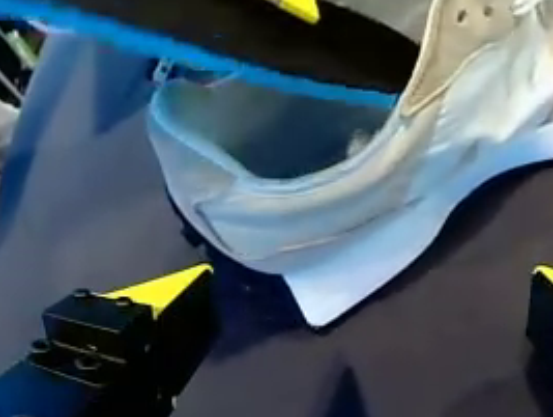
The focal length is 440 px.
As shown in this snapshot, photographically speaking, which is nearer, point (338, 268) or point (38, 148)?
point (338, 268)

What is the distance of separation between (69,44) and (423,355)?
631mm

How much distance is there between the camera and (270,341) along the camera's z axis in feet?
0.724

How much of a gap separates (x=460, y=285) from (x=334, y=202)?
8.4 centimetres

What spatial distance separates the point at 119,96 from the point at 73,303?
0.377 m

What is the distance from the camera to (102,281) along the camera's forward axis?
0.298 m

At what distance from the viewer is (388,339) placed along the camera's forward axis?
0.634 feet

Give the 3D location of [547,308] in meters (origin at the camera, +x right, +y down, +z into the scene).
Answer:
(0.067, 0.029, 0.094)

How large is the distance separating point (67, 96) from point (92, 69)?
0.045 metres

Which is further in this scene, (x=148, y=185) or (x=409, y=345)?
(x=148, y=185)

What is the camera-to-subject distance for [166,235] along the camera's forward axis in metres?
0.290

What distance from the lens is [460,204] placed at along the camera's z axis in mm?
206

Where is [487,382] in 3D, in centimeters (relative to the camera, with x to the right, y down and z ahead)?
(8.4, 8.0, 16.2)

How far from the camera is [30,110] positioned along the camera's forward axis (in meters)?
0.523

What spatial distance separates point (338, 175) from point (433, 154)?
0.127 ft

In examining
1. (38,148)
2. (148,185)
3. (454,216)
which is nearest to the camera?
(454,216)

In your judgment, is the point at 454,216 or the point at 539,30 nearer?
the point at 539,30

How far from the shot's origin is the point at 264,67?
109 mm

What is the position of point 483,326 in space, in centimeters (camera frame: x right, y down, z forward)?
(8.8, 5.6, 17.4)

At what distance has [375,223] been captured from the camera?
0.572 ft

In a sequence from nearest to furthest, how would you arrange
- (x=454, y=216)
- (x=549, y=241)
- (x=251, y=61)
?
(x=251, y=61) < (x=549, y=241) < (x=454, y=216)

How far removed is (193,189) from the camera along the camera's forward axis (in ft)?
0.498

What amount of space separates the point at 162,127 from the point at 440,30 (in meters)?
0.098
